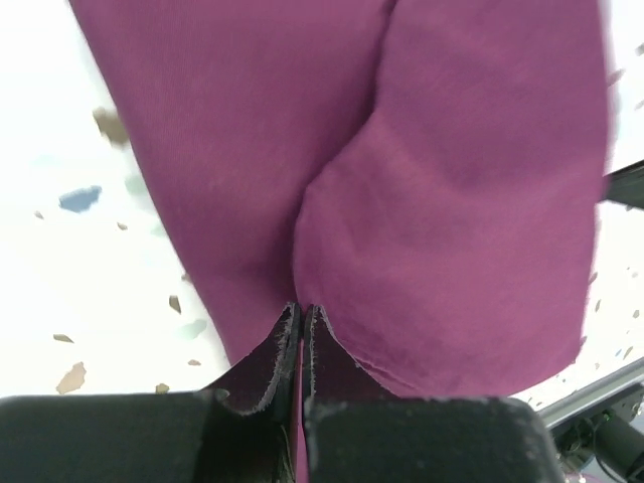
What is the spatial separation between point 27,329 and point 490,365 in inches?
10.39

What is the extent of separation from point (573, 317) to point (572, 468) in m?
0.425

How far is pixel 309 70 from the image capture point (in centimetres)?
18.7

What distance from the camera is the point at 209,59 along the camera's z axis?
17.1 cm

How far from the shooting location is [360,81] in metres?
0.199

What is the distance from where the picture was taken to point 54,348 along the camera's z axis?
0.666 feet

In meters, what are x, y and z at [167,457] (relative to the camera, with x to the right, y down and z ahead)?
(-0.012, 0.016, 0.030)

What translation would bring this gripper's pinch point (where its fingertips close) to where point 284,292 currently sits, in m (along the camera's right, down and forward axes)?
(-0.016, 0.001, 0.065)

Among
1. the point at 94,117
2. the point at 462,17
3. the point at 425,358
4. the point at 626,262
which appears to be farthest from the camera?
the point at 626,262

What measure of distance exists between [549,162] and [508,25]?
0.079m

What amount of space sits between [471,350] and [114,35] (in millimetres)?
247

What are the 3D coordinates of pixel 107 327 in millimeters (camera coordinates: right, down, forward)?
(-120, 45, 211)

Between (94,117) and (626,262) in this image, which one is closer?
(94,117)

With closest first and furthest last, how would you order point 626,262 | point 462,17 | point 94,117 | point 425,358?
point 94,117, point 462,17, point 425,358, point 626,262

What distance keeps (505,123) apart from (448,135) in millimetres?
37

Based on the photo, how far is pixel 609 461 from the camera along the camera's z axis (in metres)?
0.500

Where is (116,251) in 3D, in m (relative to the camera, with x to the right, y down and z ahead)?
(-0.108, 0.003, 0.198)

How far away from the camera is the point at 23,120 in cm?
16.3

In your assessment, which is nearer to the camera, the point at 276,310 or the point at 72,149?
the point at 72,149

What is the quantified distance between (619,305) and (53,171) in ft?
1.826

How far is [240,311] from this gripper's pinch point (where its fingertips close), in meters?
0.078

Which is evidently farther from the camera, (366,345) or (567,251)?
(567,251)

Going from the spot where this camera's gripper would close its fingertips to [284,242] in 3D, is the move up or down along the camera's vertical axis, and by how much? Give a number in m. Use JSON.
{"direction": "up", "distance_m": 0.026}

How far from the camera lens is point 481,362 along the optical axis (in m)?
0.248

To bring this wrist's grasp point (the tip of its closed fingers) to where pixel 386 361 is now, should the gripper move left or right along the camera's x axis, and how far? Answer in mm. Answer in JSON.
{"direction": "right", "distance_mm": 41}

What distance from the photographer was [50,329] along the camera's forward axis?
199mm

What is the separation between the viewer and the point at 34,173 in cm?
17.1
